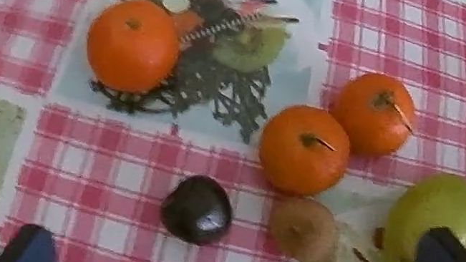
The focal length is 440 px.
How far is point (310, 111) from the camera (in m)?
0.176
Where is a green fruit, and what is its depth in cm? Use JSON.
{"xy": [444, 201], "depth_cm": 16.1}
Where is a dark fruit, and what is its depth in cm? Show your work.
Pixel: (197, 210)
Edges: (175, 188), (222, 236)
Apparent size = sqrt((222 - 175)**2 + (236 - 188)**2) = 67 px
True size ~ 2.6 cm
Depth = focal length * true size / apparent size = 440 * 2.6 / 67 = 17.1 cm
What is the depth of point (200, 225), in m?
0.161
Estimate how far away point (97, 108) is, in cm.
19.1
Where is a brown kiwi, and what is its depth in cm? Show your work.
Pixel: (305, 230)
Edges: (290, 257), (317, 202)
Apparent size = sqrt((317 - 290)**2 + (257 - 202)**2) = 61 px
True size ~ 2.4 cm
Depth = focal length * true size / apparent size = 440 * 2.4 / 61 = 17.3 cm
